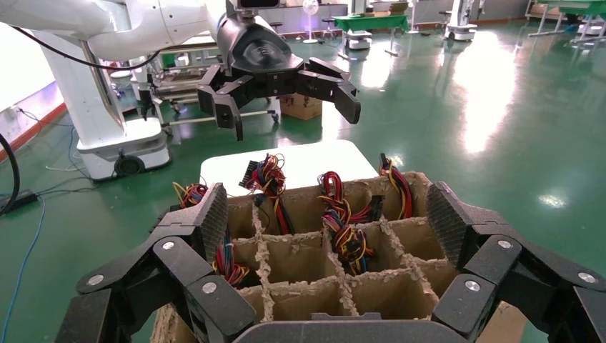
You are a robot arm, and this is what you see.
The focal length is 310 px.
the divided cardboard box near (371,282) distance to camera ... 0.4 m
